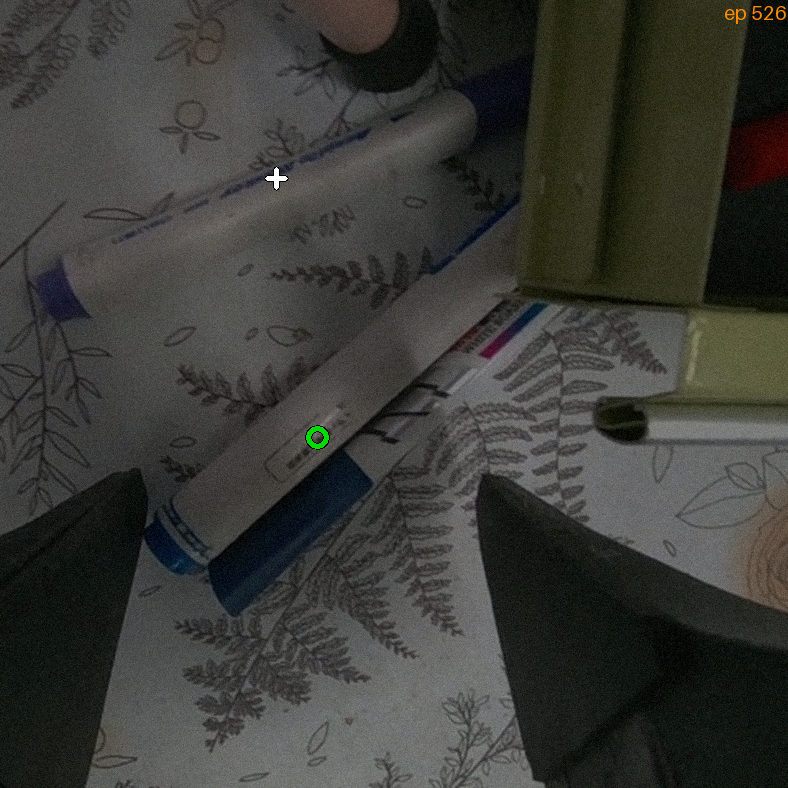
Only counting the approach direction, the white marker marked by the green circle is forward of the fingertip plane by 6 mm.
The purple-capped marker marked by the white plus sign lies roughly 64 mm from the fingertips.
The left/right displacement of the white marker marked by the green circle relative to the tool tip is 2 mm to the right.
